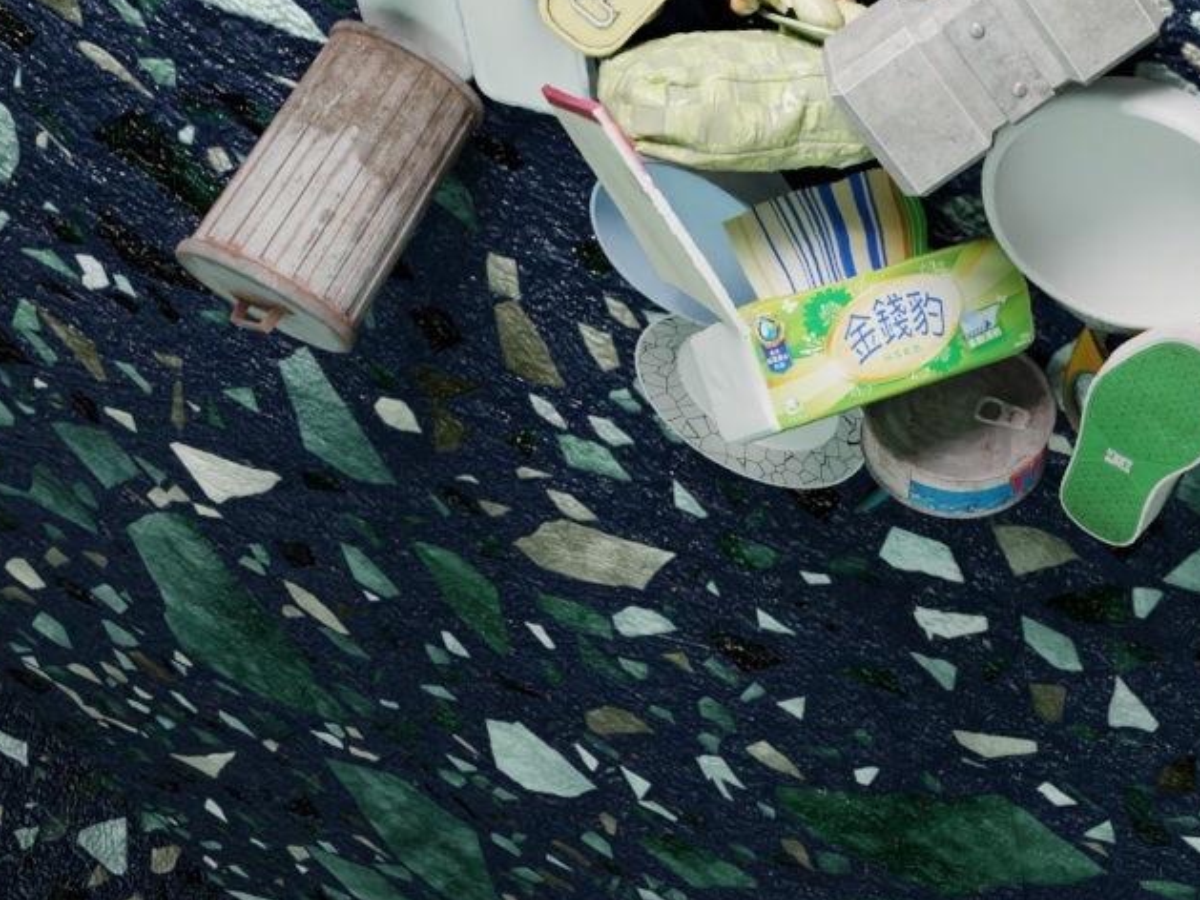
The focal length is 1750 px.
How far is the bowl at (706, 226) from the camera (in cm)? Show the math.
Opposite edges: (591, 191), (787, 191)
True size ~ 13.2 cm
Size in the image = 787 - 591 = 196 px
Depth = focal length * true size / size in the image = 1750 * 13.2 / 196 = 117.9 cm
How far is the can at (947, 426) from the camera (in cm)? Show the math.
Opposite edges: (869, 470), (1057, 406)
True size ~ 13.4 cm
Size in the image = sqrt((1057 - 869)**2 + (470 - 406)**2) = 199 px
Depth = focal length * true size / size in the image = 1750 * 13.4 / 199 = 117.8 cm
